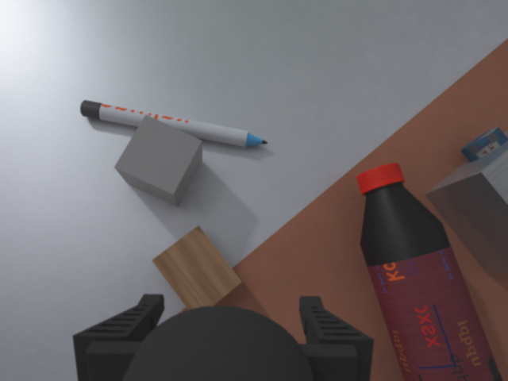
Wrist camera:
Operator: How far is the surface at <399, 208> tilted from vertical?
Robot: 61 degrees
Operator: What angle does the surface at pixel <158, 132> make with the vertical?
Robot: 90 degrees
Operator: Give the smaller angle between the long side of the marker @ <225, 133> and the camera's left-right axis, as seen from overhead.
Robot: 8 degrees
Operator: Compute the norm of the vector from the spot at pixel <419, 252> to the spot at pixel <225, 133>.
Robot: 15.1 cm
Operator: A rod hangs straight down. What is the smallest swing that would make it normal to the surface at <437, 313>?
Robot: 20 degrees
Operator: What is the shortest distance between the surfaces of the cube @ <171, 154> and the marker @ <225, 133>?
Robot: 0.5 cm
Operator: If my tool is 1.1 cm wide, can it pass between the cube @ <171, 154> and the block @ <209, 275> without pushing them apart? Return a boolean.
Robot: True
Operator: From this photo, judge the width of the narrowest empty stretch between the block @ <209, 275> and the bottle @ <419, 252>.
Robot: 8.4 cm
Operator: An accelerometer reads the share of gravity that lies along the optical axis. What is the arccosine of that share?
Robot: 16 degrees
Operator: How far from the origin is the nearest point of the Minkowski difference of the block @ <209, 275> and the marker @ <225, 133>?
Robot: 6.6 cm
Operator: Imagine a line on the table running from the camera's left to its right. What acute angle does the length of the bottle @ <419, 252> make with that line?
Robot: 75 degrees
